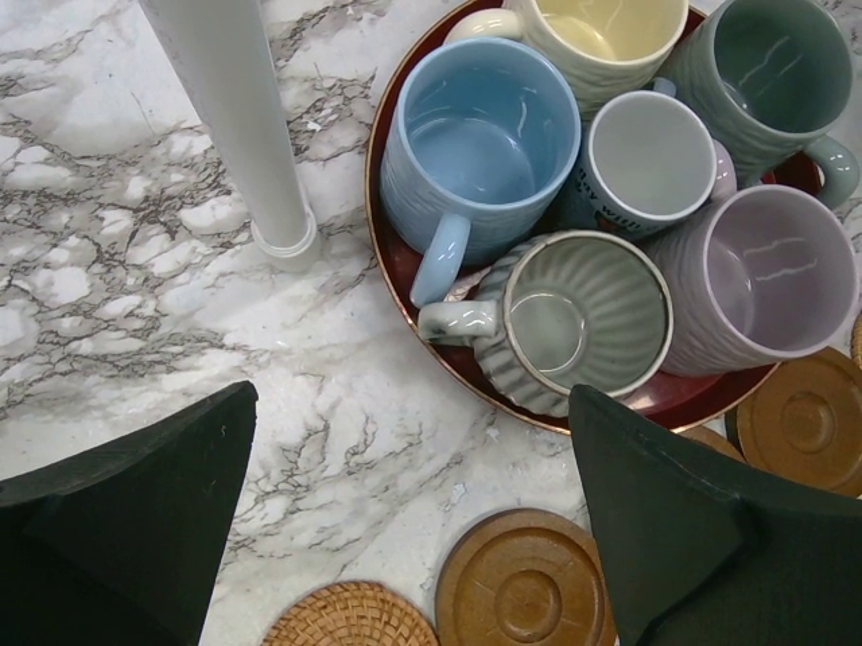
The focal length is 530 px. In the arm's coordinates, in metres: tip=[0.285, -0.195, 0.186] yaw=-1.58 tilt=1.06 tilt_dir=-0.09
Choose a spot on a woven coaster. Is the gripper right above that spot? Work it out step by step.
Woven coaster: at (357, 613)
Going straight down, the gripper lands at: (382, 411)
Gap right in the image ≈ -0.013 m
Gap up in the image ≈ -0.112 m
Image right, in the arm's axes = (cos(yaw), sin(yaw)) = (cos(-1.58), sin(-1.58)) = (-0.009, -1.000)
Image up, in the arm's axes = (-sin(yaw), cos(yaw)) = (1.000, -0.009)
Move = gap right × image right + gap up × image up = -0.013 × (-0.009, -1.000) + (-0.112) × (1.000, -0.009) = (-0.112, 0.014) m
Goal = tip + move = (0.285, -0.195) + (-0.112, 0.014) = (0.173, -0.181) m
Distance to move = √((-0.112)² + 0.014²) = 0.113 m
Lined up (within 0.02 m)? 0.113 ≥ 0.02, so no
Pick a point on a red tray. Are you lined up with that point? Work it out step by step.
Red tray: at (678, 403)
Going straight down, the gripper lands at: (382, 411)
Gap right in the image ≈ 0.187 m
Gap up in the image ≈ 0.005 m
Image right, in the arm's axes = (cos(yaw), sin(yaw)) = (cos(-1.58), sin(-1.58)) = (-0.009, -1.000)
Image up, in the arm's axes = (-sin(yaw), cos(yaw)) = (1.000, -0.009)
Move = gap right × image right + gap up × image up = 0.187 × (-0.009, -1.000) + 0.005 × (1.000, -0.009) = (0.003, -0.187) m
Goal = tip + move = (0.285, -0.195) + (0.003, -0.187) = (0.288, -0.382) m
Distance to move = √(0.003² + (-0.187)²) = 0.187 m
Lined up (within 0.02 m)? 0.187 ≥ 0.02, so no
